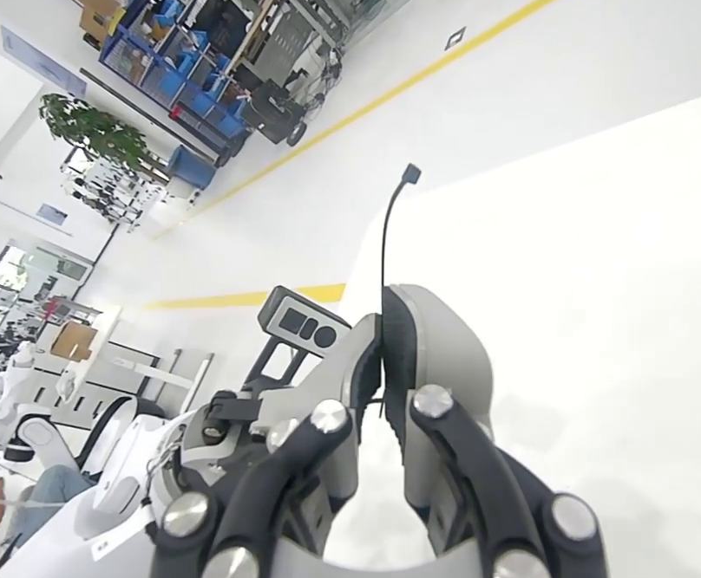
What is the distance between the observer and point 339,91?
357.1 centimetres

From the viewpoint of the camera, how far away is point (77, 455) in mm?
2676

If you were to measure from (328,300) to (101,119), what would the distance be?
462.1 centimetres

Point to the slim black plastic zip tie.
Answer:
(383, 252)

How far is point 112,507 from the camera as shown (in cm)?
29.4

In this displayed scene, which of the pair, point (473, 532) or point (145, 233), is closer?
point (473, 532)

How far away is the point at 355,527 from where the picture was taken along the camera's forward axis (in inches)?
15.67

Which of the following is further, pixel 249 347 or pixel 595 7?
pixel 249 347

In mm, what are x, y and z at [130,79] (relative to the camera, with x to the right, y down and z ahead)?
(-2427, -2333, 4710)

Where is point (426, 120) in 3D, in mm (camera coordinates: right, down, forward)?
(446, -947, 2208)

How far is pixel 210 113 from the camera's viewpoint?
16.275 feet

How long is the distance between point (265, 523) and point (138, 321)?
5257mm

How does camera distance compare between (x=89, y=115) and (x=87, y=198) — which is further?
(x=87, y=198)

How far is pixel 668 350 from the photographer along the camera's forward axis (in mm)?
270

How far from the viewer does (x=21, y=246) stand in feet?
18.869

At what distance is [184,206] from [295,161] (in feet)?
9.241

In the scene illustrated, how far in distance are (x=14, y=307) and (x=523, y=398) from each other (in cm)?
637.4

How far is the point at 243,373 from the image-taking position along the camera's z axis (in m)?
2.368
